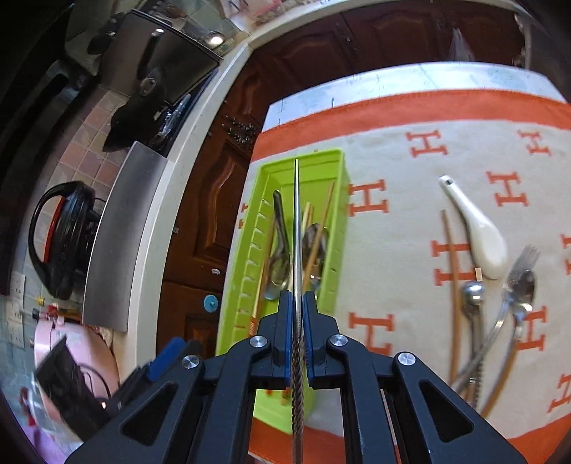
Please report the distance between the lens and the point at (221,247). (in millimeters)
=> About 466 millimeters.
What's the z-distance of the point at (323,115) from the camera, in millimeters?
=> About 320 millimeters.
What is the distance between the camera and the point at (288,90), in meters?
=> About 0.756 meters.
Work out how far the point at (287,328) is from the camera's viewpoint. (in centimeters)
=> About 8.9 centimeters.
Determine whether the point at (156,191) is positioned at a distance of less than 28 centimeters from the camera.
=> No.
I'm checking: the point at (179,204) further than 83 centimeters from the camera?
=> No.
